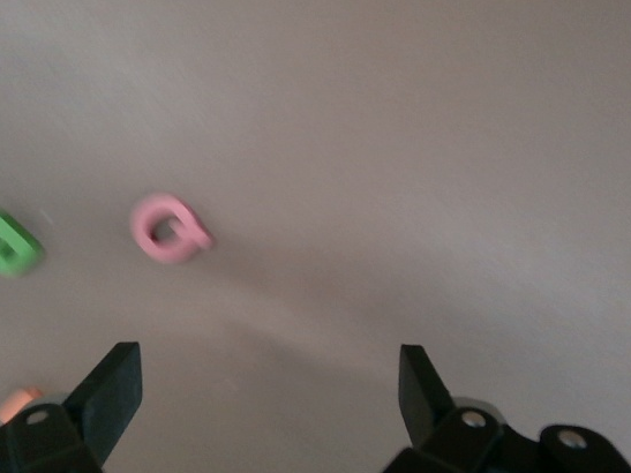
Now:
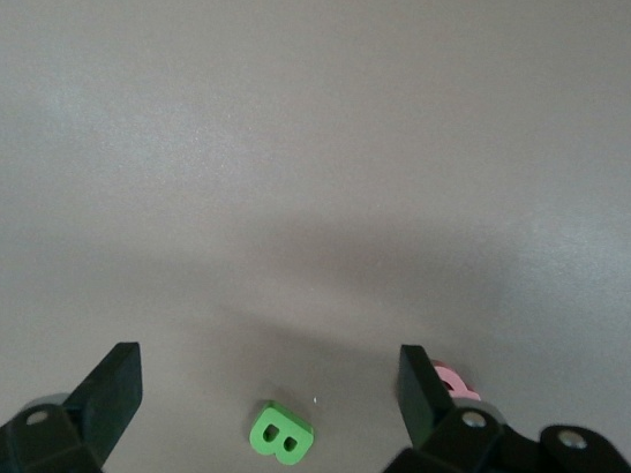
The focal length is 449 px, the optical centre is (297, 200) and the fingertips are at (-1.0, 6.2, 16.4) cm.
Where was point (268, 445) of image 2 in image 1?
out of view
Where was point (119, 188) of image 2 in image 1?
out of view
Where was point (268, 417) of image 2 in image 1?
out of view
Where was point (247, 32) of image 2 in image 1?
out of view
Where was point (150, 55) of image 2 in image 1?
out of view
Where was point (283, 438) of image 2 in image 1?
[1, 245]
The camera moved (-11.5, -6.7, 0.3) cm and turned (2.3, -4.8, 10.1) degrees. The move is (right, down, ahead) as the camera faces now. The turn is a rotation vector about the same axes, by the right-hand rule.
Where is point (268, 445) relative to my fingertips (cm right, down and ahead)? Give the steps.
In image 1: out of view, so can't triangulate
Estimated depth ≈ 23.9 cm
Right of the camera = (x − centre x) × depth / focal length = (268 − 297) × 23.9 / 449 = -1.5 cm
Down from the camera = (y − centre y) × depth / focal length = (445 − 200) × 23.9 / 449 = 13.0 cm
From the fingertips = (right, down, depth) − fingertips = (-1.5, 13.0, 23.9) − (-1.0, 6.2, 16.4) = (-0.5, 6.8, 7.5) cm
If I closed now, would that point be between the fingertips? no
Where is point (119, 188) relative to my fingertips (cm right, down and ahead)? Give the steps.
In image 1: out of view, so can't triangulate
Estimated depth ≈ 24.7 cm
Right of the camera = (x − centre x) × depth / focal length = (119 − 297) × 24.7 / 449 = -9.8 cm
Down from the camera = (y − centre y) × depth / focal length = (188 − 200) × 24.7 / 449 = -0.7 cm
From the fingertips = (right, down, depth) − fingertips = (-9.8, -0.7, 24.7) − (-1.0, 6.2, 16.4) = (-8.8, -6.9, 8.3) cm
If I closed now, would that point be between the fingertips? no
